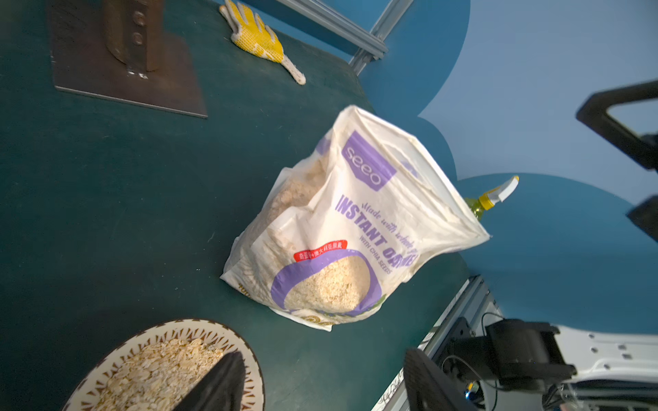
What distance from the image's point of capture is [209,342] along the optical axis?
178 mm

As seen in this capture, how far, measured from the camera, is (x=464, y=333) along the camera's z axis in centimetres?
46.8

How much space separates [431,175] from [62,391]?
279mm

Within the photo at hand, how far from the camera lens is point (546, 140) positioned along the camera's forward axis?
495 millimetres

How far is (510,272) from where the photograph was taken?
0.586 metres

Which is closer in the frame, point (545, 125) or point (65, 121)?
point (65, 121)

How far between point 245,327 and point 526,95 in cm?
68.4

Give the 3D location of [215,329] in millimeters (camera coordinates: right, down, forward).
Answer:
(-84, 77, 176)

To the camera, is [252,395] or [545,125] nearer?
[252,395]

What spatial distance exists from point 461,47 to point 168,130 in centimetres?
65.3

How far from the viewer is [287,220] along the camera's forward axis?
6.67 inches

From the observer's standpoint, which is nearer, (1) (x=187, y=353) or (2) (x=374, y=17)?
(1) (x=187, y=353)

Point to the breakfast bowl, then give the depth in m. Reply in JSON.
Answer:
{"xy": [178, 329], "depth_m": 0.165}

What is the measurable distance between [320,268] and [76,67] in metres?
0.317

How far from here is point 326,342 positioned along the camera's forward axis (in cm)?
28.3

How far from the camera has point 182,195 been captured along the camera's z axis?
24.9cm

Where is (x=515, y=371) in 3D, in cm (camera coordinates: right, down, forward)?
(26.0, 19.1, 31.2)

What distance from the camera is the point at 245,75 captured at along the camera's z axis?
0.386 metres
